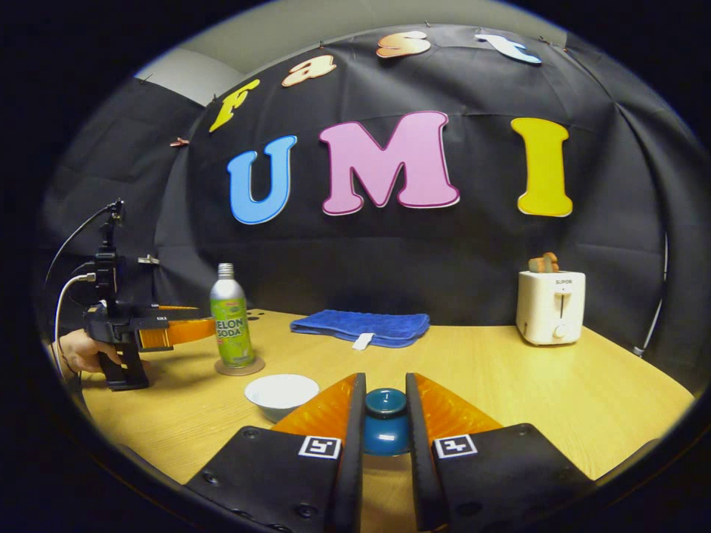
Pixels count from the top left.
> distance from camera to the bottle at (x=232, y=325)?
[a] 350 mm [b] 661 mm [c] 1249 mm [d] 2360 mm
[a]
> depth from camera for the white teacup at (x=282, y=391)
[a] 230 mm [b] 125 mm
[a]
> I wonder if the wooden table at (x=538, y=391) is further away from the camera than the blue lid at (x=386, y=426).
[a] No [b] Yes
[b]
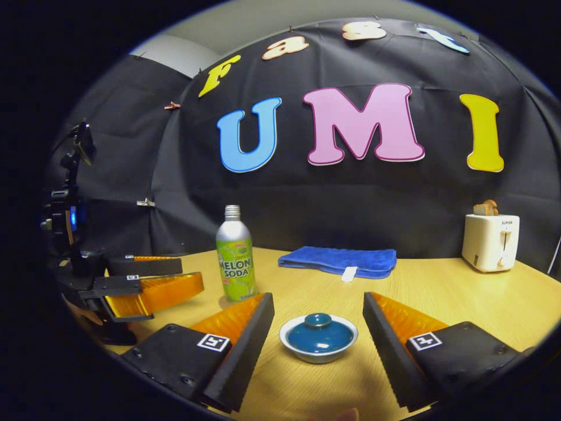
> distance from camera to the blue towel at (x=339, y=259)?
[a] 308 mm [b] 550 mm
[b]
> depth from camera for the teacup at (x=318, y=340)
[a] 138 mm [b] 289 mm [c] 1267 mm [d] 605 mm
[a]
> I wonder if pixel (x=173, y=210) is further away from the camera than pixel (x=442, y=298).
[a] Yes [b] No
[a]
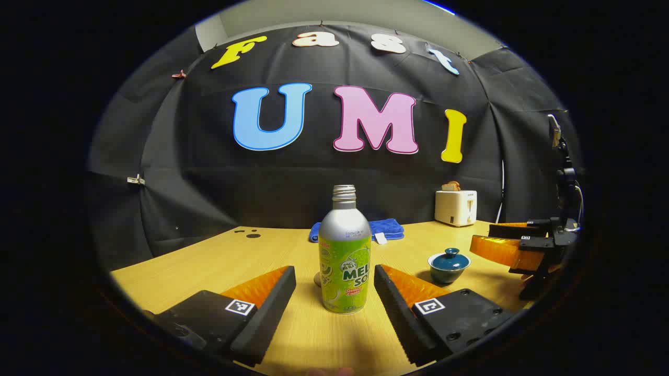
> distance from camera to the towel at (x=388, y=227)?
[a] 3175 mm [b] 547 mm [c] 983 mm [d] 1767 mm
[b]
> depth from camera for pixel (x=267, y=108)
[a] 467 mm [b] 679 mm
[a]
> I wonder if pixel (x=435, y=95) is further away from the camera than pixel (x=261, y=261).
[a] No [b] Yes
[b]
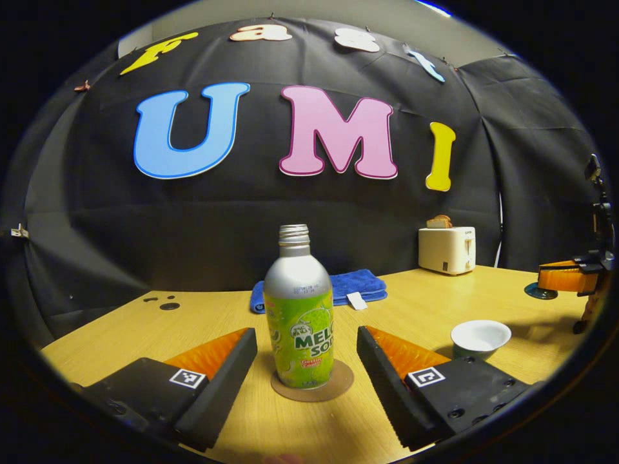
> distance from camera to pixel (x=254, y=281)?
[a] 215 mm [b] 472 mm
[b]
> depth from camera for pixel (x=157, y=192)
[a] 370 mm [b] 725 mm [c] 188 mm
[a]
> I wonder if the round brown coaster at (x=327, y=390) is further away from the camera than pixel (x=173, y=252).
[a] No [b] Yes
[a]
